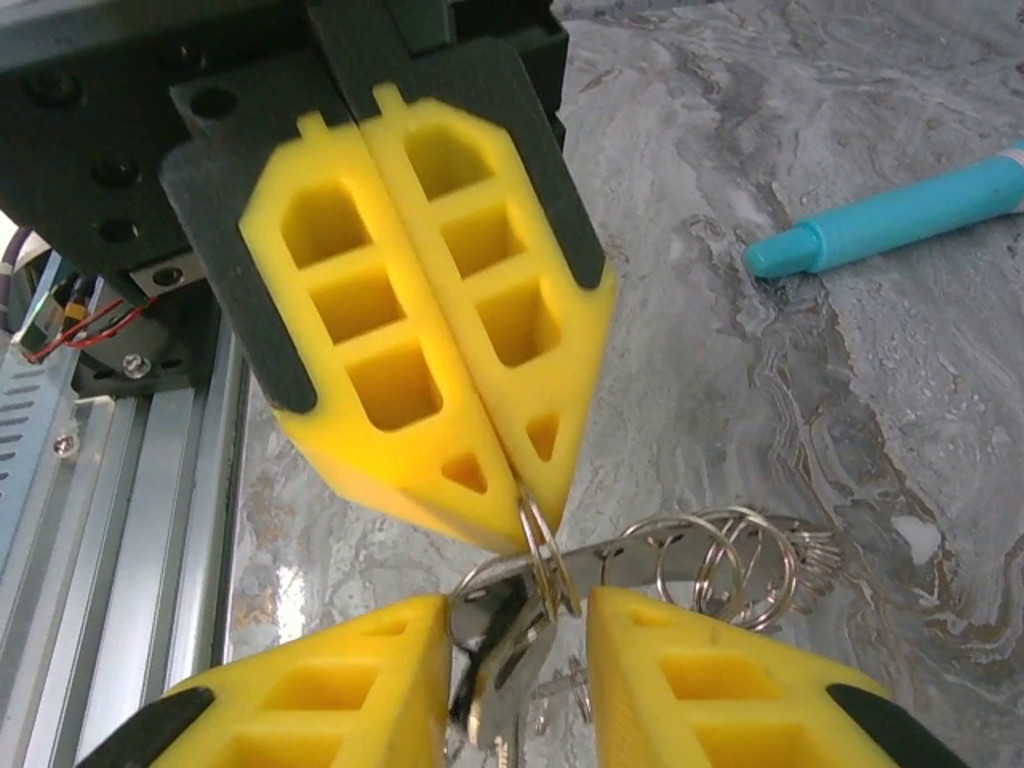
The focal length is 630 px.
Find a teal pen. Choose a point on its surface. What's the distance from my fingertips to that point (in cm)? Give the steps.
Where the fingertips would meet: at (521, 621), depth ≈ 9.3 cm
Teal pen: at (951, 200), depth ≈ 35.1 cm
Forward = object depth − fingertip depth = 35.1 − 9.3 = 25.8 cm
Right of the fingertips ≈ 24.7 cm
Down from the fingertips ≈ -14.0 cm
Distance = √(forward² + right² + down²) = √(25.8² + 24.7² + (-14.0)²) = 38.4 cm
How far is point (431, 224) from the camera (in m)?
0.085
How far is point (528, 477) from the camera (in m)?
0.086
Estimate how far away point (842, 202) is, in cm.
40.1
